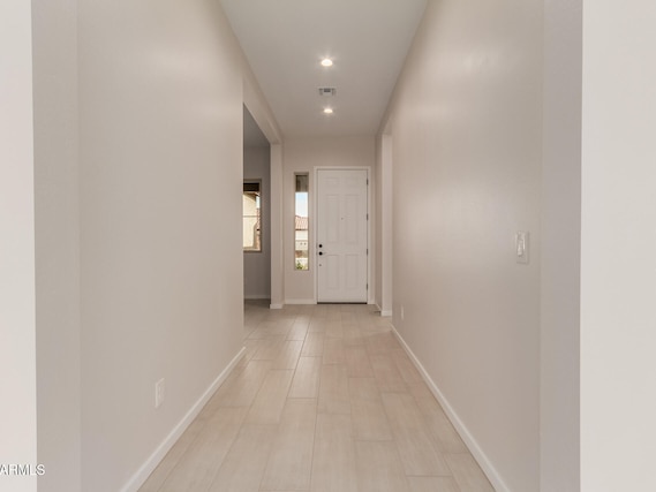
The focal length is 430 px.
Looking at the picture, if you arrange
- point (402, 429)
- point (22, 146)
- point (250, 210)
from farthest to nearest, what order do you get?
point (250, 210) → point (402, 429) → point (22, 146)

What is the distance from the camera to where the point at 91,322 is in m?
1.46

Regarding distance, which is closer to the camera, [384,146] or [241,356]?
[241,356]

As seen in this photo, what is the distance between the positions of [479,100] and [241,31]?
2.39m

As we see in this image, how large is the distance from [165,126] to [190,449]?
5.32 ft

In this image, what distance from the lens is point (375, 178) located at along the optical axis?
7.04 m

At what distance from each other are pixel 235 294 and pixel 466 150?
2218 mm

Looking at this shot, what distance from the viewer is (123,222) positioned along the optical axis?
1.70 meters

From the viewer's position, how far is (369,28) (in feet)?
11.8

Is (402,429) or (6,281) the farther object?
(402,429)

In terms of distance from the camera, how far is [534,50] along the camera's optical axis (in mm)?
1464

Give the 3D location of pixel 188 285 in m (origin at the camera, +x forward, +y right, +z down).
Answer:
(2.49, -0.80, 0.22)

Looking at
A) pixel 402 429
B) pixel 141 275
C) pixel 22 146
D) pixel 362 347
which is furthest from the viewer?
pixel 362 347

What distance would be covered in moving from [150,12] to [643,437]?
7.88 feet

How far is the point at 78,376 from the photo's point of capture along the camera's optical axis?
1214mm

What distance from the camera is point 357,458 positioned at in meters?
2.09

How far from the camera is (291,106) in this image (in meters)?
5.56

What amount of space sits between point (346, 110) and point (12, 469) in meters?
5.31

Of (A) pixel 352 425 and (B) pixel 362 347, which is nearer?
(A) pixel 352 425

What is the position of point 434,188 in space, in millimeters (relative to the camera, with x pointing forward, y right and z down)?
(2968, 732, -398)

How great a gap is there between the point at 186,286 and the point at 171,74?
1131mm

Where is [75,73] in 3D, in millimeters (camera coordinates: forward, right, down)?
(1192, -693, -475)

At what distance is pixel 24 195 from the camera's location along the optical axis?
1.03 meters
